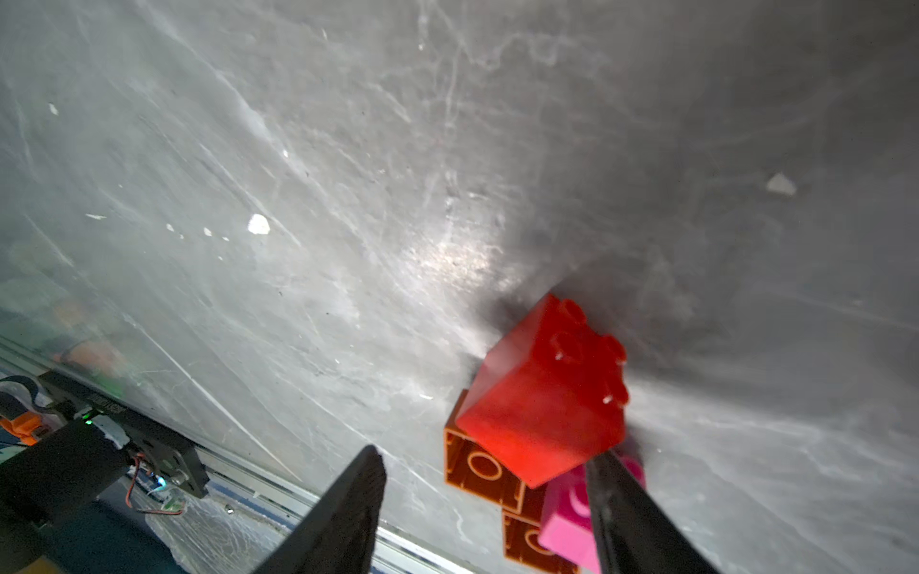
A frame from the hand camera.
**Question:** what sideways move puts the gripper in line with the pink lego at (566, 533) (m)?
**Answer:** right 0.025 meters

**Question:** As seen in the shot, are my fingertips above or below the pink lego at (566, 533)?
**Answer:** above

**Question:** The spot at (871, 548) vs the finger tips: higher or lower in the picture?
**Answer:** lower

